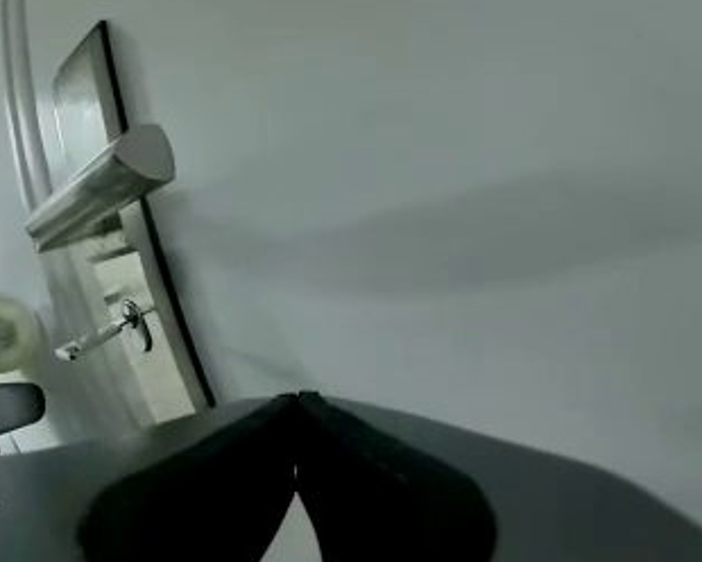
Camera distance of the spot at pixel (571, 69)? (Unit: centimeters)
9.1 cm
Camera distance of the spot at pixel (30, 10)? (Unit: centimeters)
16.8 cm
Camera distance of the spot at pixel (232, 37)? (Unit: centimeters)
12.5 cm
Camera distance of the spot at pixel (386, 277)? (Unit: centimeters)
14.1 cm
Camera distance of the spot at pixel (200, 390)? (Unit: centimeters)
21.4 cm
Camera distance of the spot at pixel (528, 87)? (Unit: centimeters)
9.8 cm
